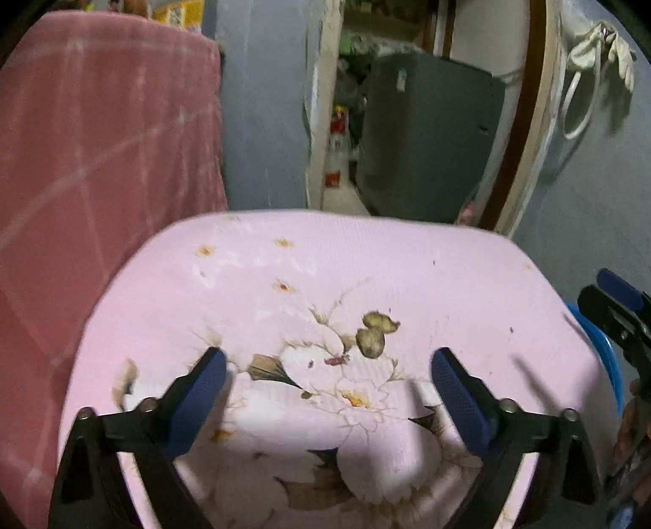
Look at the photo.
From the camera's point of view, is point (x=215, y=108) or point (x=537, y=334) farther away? Point (x=215, y=108).
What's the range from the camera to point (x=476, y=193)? 1.067 m.
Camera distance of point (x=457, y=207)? 1.153 m.
